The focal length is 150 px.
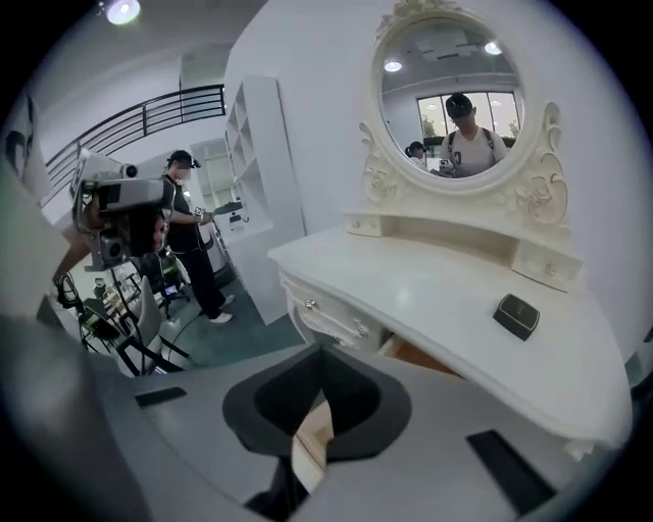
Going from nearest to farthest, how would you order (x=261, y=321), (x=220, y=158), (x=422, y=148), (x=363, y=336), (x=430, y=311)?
(x=430, y=311) → (x=363, y=336) → (x=422, y=148) → (x=261, y=321) → (x=220, y=158)

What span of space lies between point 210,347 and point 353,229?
146.3cm

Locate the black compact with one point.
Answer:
(516,316)

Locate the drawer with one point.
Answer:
[424, 357]

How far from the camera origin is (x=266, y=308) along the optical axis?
1179mm

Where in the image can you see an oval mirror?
(449, 93)

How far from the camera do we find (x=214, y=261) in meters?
1.835

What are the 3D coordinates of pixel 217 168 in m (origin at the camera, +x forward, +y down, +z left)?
(2.531, -2.078, 2.233)

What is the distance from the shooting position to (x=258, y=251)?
102.9 centimetres

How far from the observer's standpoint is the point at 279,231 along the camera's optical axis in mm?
1078

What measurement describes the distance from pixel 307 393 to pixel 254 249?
1.053 metres

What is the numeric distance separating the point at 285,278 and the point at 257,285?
723 millimetres

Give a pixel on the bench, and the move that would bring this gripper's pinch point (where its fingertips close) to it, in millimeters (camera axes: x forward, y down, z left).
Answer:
[439,296], offset (112, -5, -198)

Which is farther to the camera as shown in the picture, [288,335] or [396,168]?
[288,335]

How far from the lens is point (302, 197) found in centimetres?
104.9

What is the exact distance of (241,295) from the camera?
168.9cm

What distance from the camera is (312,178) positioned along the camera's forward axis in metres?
0.869

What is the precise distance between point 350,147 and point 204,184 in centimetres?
346.1

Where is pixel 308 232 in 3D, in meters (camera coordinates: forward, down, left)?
(1.186, -0.270, 0.122)

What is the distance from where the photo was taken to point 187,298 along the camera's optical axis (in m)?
1.699
